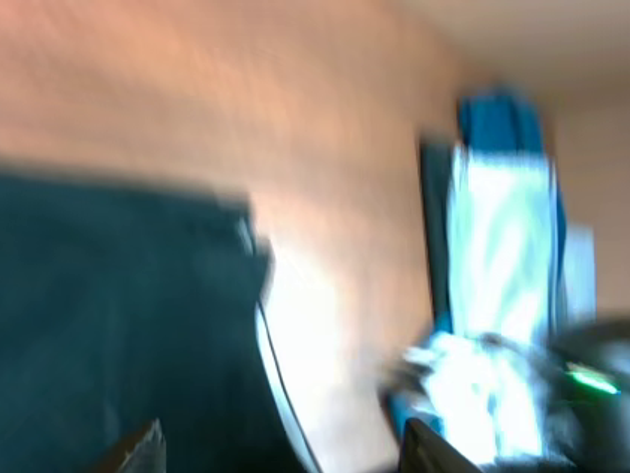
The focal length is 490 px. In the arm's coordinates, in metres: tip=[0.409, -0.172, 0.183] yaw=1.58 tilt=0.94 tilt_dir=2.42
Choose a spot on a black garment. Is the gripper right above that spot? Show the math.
Black garment: pixel (32, 307)
Spot straight below the gripper: (17, 391)
Gap right in the picture ≈ 0.002 m
Gap up in the picture ≈ 0.041 m
Picture right, in the arm's axes = (cos(yaw), sin(yaw)) = (cos(1.58), sin(1.58)) = (-0.009, 1.000)
Picture up, in the arm's axes = (-sin(yaw), cos(yaw)) = (-1.000, -0.009)
Move = gap right · picture right + gap up · picture up = 0.002 · (-0.009, 1.000) + 0.041 · (-1.000, -0.009) = (-0.041, 0.002) m
Goal = tip + move = (0.409, -0.172) + (-0.041, 0.002) = (0.368, -0.170) m
Distance to move = √((-0.041)² + 0.002²) = 0.041 m
Lined up (within 0.02 m)? 0.041 ≥ 0.02, so no
